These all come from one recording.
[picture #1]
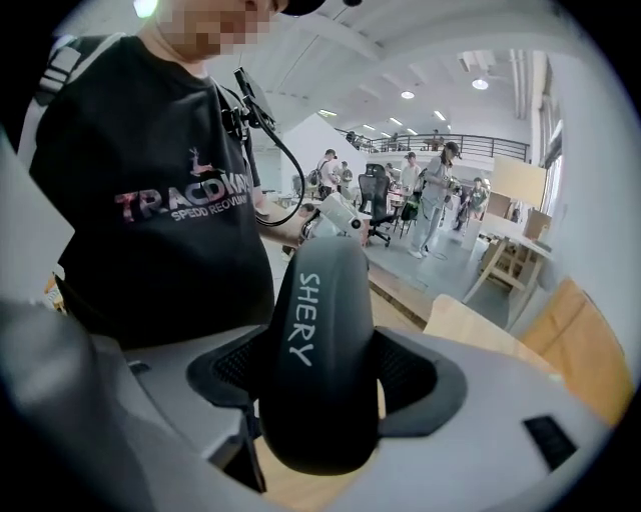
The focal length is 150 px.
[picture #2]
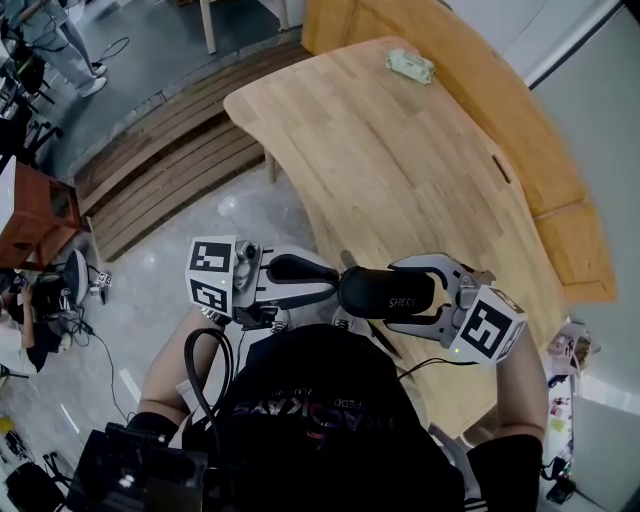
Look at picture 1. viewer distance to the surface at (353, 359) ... 0.081 metres
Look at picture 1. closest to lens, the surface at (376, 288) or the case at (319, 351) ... the case at (319, 351)
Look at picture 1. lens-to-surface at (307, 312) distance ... 0.092 metres
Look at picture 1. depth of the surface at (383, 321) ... 1.202 metres
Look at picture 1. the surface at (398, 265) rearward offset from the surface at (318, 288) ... 1.729 metres
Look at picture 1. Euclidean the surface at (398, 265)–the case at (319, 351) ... 2.034 metres
